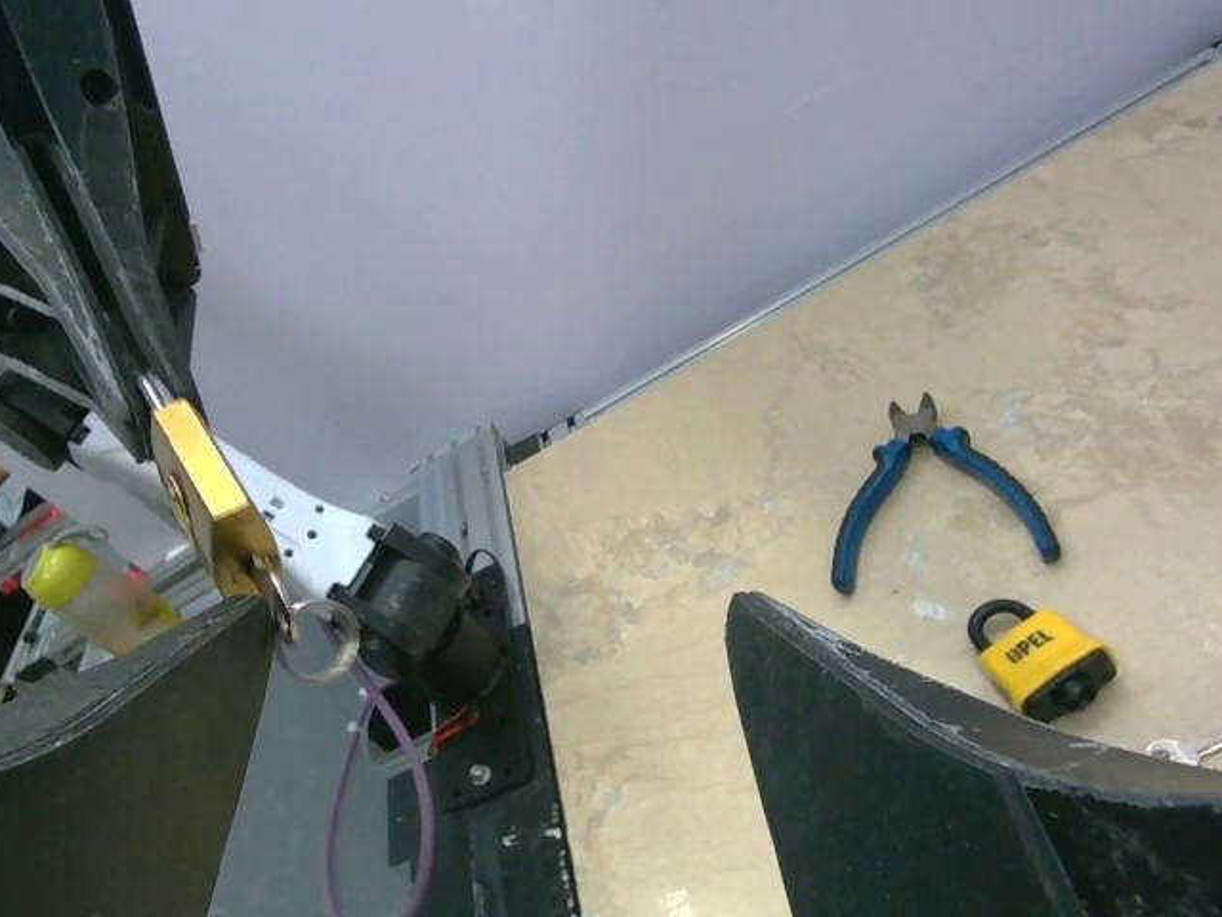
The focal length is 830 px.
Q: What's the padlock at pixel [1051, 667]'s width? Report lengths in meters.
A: 0.045 meters.
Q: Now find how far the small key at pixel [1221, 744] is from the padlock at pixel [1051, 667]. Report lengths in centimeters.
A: 6.7 centimeters.
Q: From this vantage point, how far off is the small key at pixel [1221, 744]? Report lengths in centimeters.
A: 35.5 centimeters.
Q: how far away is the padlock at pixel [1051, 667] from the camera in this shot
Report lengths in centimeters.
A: 38.5 centimeters.
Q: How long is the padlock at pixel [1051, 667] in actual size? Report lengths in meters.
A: 0.067 meters.
